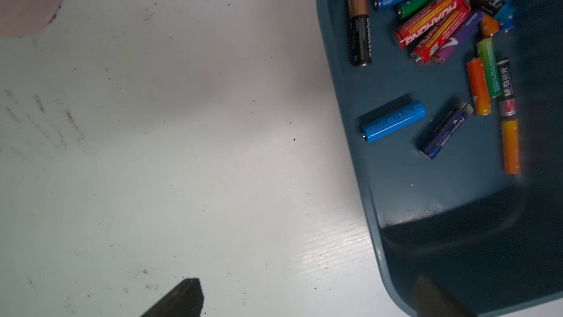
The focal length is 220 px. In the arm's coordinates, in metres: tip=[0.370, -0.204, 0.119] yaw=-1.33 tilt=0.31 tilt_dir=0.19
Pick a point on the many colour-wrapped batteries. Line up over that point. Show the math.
Many colour-wrapped batteries: pixel (441, 26)
Spot straight below the gripper: (308, 201)
Gap right in the image ≈ 0.098 m
Gap up in the image ≈ 0.130 m
Image right, in the arm's axes = (cos(yaw), sin(yaw)) = (cos(-1.33), sin(-1.33)) = (0.238, -0.971)
Image up, in the arm's axes = (-sin(yaw), cos(yaw)) = (0.971, 0.238)
Move = gap right · image right + gap up · image up = 0.098 · (0.238, -0.971) + 0.130 · (0.971, 0.238) = (0.150, -0.064) m
Target = tip + move = (0.370, -0.204) + (0.150, -0.064) = (0.520, -0.268) m
Length of the move = √(0.150² + (-0.064)²) = 0.163 m
Lined up before the move (within 0.02 m)? 0.163 ≥ 0.02, so no
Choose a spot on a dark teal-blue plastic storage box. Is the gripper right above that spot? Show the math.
Dark teal-blue plastic storage box: pixel (443, 206)
Spot straight below the gripper: (308, 201)
Gap right in the image ≈ 0.122 m
Gap up in the image ≈ -0.005 m
Image right, in the arm's axes = (cos(yaw), sin(yaw)) = (cos(-1.33), sin(-1.33)) = (0.238, -0.971)
Image up, in the arm's axes = (-sin(yaw), cos(yaw)) = (0.971, 0.238)
Move = gap right · image right + gap up · image up = 0.122 · (0.238, -0.971) + (-0.005) · (0.971, 0.238) = (0.024, -0.120) m
Target = tip + move = (0.370, -0.204) + (0.024, -0.120) = (0.394, -0.324) m
Length of the move = √(0.024² + (-0.120)²) = 0.122 m
Lined up (within 0.02 m)? 0.122 ≥ 0.02, so no
